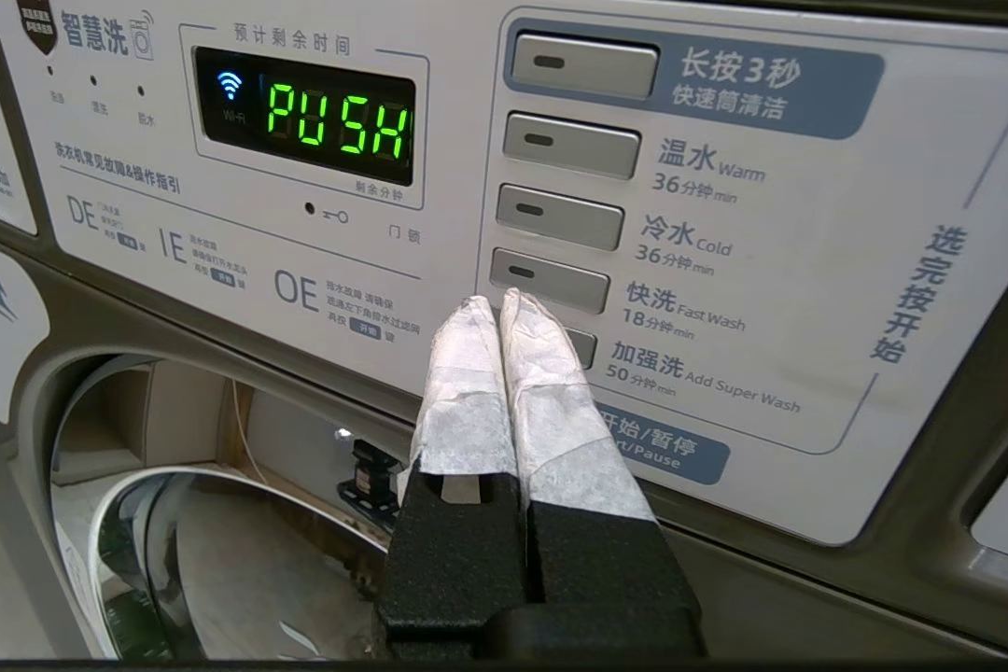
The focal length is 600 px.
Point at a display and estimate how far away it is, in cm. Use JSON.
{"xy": [339, 120], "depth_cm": 16.6}
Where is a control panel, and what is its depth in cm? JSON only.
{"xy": [781, 233], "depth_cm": 12.6}
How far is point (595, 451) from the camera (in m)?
0.091
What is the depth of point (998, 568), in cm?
13.9
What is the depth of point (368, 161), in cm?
16.6
